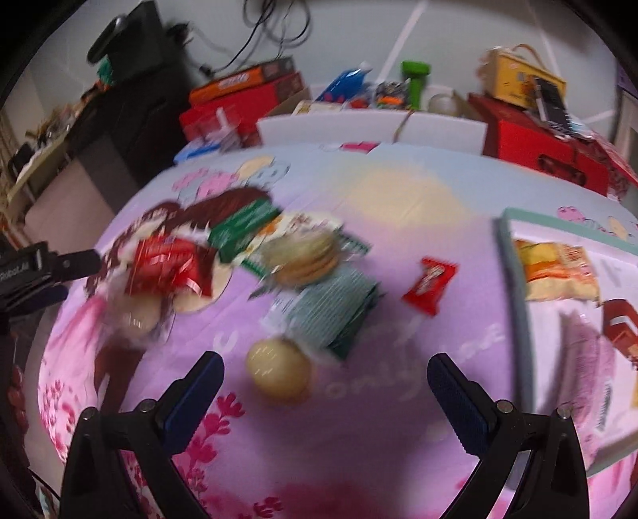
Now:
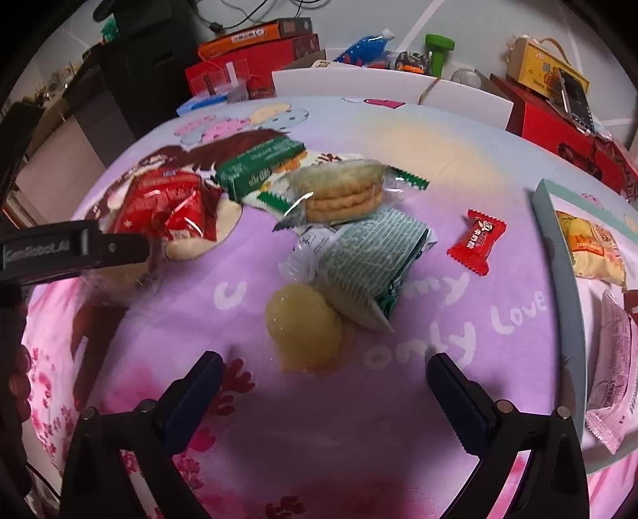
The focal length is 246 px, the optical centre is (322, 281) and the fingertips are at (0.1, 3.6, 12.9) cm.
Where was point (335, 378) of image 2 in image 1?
[305, 406]
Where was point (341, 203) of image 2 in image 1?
[300, 272]
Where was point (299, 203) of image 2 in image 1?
[267, 275]
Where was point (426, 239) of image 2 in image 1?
[374, 294]
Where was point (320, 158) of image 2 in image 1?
[292, 222]
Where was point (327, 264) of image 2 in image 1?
[292, 320]
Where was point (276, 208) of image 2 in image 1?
[257, 272]
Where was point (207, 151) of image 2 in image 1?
[201, 209]
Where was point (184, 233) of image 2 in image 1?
[185, 291]
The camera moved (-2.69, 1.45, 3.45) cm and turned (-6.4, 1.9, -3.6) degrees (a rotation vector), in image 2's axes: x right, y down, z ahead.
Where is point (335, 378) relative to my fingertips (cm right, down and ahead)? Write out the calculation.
In image 1: (305, 406)
Lens distortion: too large to triangulate
Estimated depth ≈ 11.2 cm
Right of the camera ≈ 0.6 cm
Down from the camera ≈ 4.7 cm
Offset = (right, down, depth) - fingertips = (0.6, 4.7, 11.2) - (0.1, 3.6, 12.9) = (0.5, 1.1, -1.7) cm
Between the fingers? yes
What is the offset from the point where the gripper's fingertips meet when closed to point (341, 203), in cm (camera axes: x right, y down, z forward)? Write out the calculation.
In image 1: (300, 272)
Lens distortion: small
Corrected for the turn = (300, 272) rotated by (6.4, -1.9, 3.6) degrees = (293, 243)
Shift in x = 293 - 341 = -48 px
Pixels from centre = 293 - 322 = -29 px
Depth = (focal length × move right - pixels from centre × move ahead) / shift = (246 × (-2.69) - (-29) × 3.45) / (-48) = (-661.74 - (-100.05)) / (-48) = -561.69 / (-48) = 11.7 cm
Right of the camera = (x - centre x) × depth / focal length = (341 - 322) × 11.7 / 246 = 0.9 cm
Down from the camera = (y - centre y) × depth / focal length = (203 - 281) × 11.7 / 246 = -3.7 cm
Offset = (right, down, depth) - fingertips = (0.9, -3.7, 11.7) - (0.1, 3.6, 12.9) = (0.8, -7.3, -1.2) cm
Between the fingers? no
